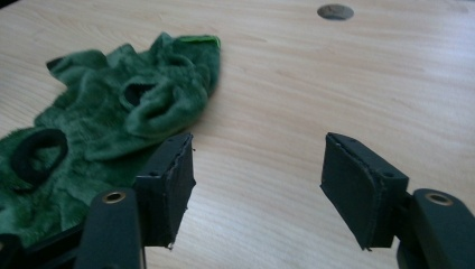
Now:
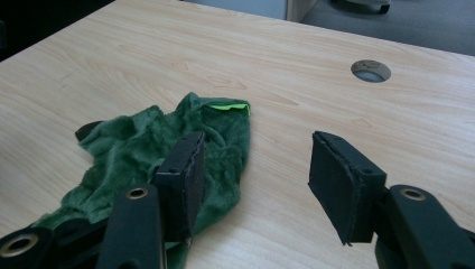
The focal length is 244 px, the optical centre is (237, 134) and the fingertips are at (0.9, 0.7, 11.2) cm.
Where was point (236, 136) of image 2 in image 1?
[206, 61]
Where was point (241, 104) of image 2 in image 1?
[211, 38]
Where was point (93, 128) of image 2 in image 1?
[64, 57]
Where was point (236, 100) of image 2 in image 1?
[207, 35]
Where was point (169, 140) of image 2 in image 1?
[141, 71]
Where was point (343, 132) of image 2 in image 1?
[308, 59]
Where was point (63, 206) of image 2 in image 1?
[35, 124]
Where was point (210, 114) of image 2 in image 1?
[181, 46]
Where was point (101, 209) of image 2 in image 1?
[73, 119]
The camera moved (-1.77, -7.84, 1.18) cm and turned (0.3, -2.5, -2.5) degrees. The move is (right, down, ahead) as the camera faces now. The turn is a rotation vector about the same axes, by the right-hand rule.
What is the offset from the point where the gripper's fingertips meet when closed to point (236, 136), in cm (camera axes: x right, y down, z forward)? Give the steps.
Match in image 1: (206, 61)
Lens distortion: small
Without the rotation = (206, 61) rotated by (-0.3, 2.5, 2.5) degrees = (220, 62)
Shift in y = 62 - 136 = -74 px
Pixels from centre = 62 - 134 = -72 px
Depth = (focal length · move down - pixels from centre · move ahead) / shift = (244 · (-7.84) - (-72) · 1.18) / (-74) = (-1912.96 - (-84.96)) / (-74) = -1828 / (-74) = 24.7 cm
Right of the camera = (x - centre x) · depth / focal length = (236 - 237) · 24.7 / 244 = -0.1 cm
Down from the camera = (y - centre y) · depth / focal length = (136 - 134) · 24.7 / 244 = 0.2 cm
From the fingertips = (right, down, depth) - fingertips = (-0.1, 0.2, 24.7) - (0.9, 0.7, 11.2) = (-1.0, -0.5, 13.5) cm
Between the fingers? no
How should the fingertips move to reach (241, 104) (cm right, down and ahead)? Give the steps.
Match in image 1: (211, 38)
Lens distortion: small
Without the rotation = (211, 38) rotated by (-0.3, 2.5, 2.5) degrees = (226, 39)
Shift in y = 39 - 104 = -65 px
Pixels from centre = 39 - 134 = -95 px
Depth = (focal length · move down - pixels from centre · move ahead) / shift = (244 · (-7.84) - (-95) · 1.18) / (-65) = (-1912.96 - (-112.1)) / (-65) = -1800.86 / (-65) = 27.7 cm
Right of the camera = (x - centre x) · depth / focal length = (241 - 237) · 27.7 / 244 = 0.5 cm
Down from the camera = (y - centre y) · depth / focal length = (104 - 134) · 27.7 / 244 = -3.4 cm
From the fingertips = (right, down, depth) - fingertips = (0.5, -3.4, 27.7) - (0.9, 0.7, 11.2) = (-0.4, -4.1, 16.5) cm
Between the fingers? no
